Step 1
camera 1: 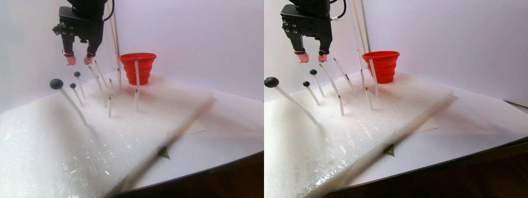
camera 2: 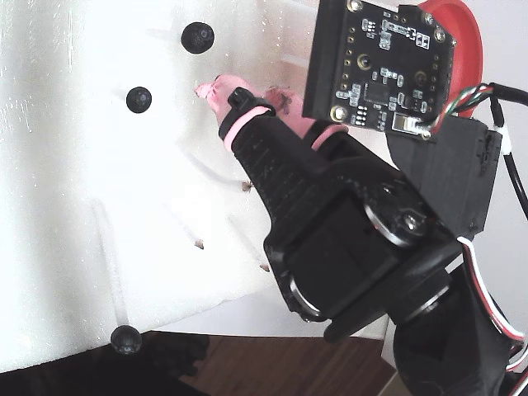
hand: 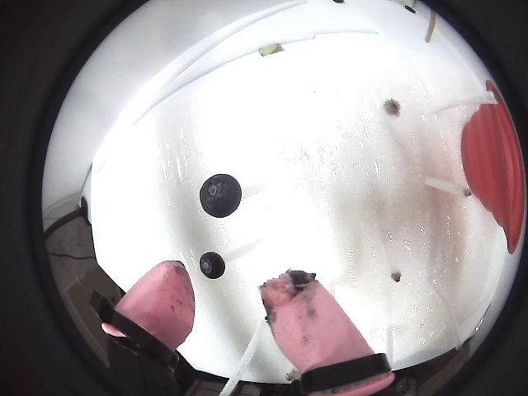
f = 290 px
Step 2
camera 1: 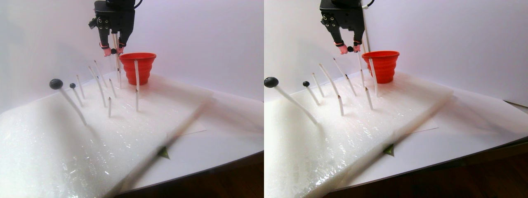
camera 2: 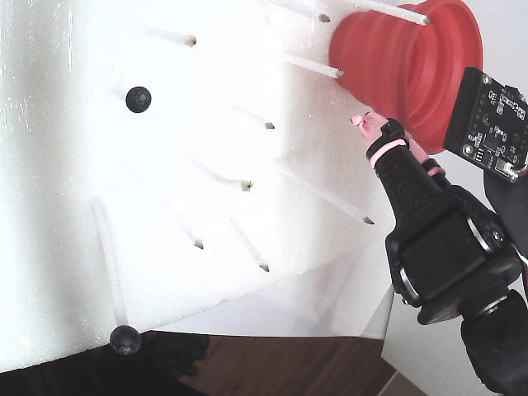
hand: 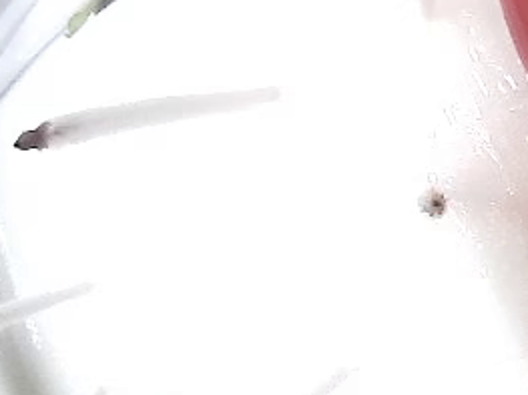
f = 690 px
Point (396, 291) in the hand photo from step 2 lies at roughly 189 millimeters from the camera.
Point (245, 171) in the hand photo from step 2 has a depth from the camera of 197 millimeters.
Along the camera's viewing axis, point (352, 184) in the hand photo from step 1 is 176 millimeters out.
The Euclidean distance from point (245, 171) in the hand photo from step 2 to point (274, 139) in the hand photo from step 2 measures 12 millimeters.
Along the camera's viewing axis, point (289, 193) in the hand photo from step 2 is 196 millimeters out.
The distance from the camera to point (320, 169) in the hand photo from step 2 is 196 millimeters.
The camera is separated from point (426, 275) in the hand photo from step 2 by 189 millimeters.
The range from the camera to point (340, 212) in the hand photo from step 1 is 177 millimeters.
